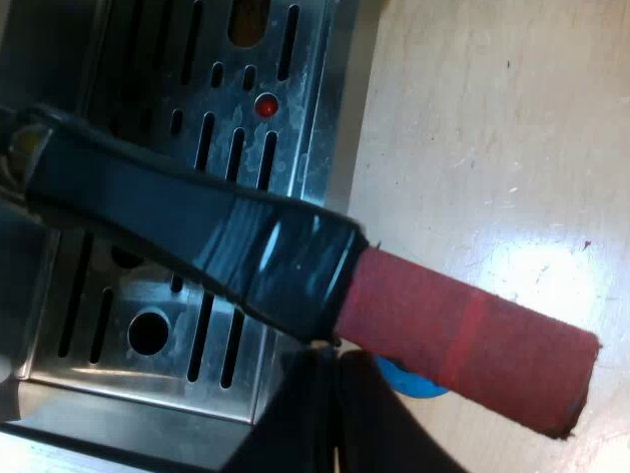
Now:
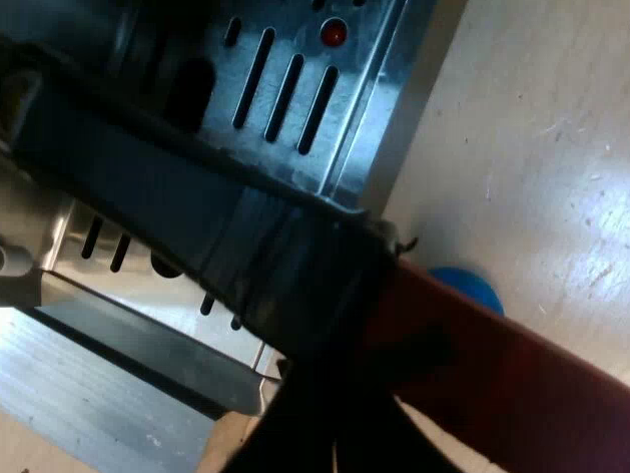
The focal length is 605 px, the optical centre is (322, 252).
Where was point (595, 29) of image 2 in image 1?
[479, 74]
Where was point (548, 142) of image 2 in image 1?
[466, 171]
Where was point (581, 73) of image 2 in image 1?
[477, 110]
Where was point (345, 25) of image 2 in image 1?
[275, 98]
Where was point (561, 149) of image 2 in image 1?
[478, 174]
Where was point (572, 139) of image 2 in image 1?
[485, 164]
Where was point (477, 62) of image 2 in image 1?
[389, 118]
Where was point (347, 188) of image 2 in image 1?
hidden
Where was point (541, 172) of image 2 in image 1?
[467, 196]
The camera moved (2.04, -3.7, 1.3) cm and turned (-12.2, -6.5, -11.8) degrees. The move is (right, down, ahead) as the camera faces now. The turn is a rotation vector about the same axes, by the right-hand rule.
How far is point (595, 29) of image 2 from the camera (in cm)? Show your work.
In image 1: (479, 74)
Lens distortion: small
Without the rotation = (479, 74) rotated by (12.2, 6.5, 11.8) degrees = (625, -38)
Shift in y = -38 − 29 = -67 px
Pixels from centre = -38 − 252 = -290 px
Depth = (focal length × move down − pixels from centre × move ahead) / shift = (605 × (-3.7) − (-290) × 1.3) / (-67) = (-2238.5 − (-377)) / (-67) = -1861.5 / (-67) = 27.8 cm
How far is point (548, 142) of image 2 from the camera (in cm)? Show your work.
In image 1: (466, 171)
Lens distortion: small
Without the rotation = (466, 171) rotated by (12.2, 6.5, 11.8) degrees = (579, 71)
Shift in y = 71 − 142 = -71 px
Pixels from centre = 71 − 252 = -181 px
Depth = (focal length × move down − pixels from centre × move ahead) / shift = (605 × (-3.7) − (-181) × 1.3) / (-71) = (-2238.5 − (-235.3)) / (-71) = -2003.2 / (-71) = 28.2 cm
